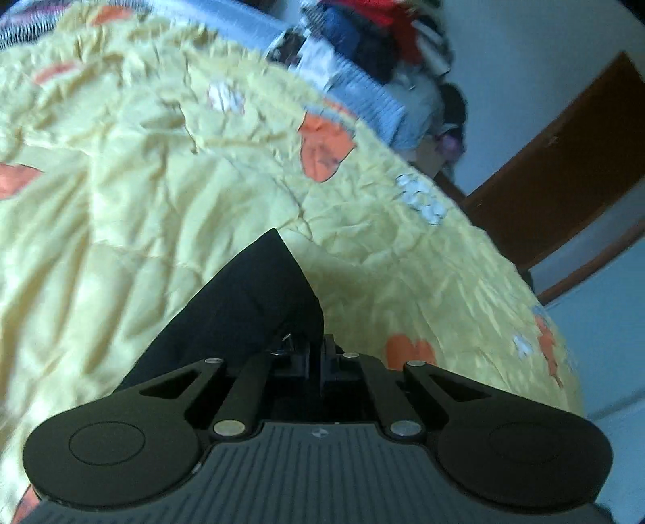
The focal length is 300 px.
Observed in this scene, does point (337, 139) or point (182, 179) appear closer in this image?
point (182, 179)

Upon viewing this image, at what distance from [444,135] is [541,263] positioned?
140.6 centimetres

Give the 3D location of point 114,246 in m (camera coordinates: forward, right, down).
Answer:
(0.167, -0.138, -0.017)

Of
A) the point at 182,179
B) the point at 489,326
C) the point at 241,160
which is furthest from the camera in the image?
the point at 489,326

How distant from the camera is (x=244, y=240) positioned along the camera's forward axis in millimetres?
231

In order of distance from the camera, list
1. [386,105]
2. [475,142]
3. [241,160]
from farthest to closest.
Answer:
[475,142] → [386,105] → [241,160]

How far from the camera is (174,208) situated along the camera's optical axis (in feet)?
0.675

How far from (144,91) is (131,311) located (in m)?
0.253

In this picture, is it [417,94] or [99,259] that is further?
[417,94]

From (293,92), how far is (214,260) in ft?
1.137

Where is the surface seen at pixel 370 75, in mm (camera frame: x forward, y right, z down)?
(1289, 248, -996)

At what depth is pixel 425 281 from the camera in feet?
1.090

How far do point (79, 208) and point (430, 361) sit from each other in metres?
0.327

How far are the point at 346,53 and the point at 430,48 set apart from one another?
590 mm

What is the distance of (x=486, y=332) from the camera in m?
0.354

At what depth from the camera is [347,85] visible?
655mm

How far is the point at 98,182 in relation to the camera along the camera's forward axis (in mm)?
179

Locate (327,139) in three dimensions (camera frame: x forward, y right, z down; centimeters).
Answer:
(38.6, 0.9, -18.0)

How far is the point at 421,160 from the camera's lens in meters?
1.767

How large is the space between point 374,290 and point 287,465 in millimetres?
237

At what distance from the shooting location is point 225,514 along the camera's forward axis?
0.117 feet

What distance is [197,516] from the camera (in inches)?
1.33

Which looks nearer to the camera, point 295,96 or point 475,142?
point 295,96
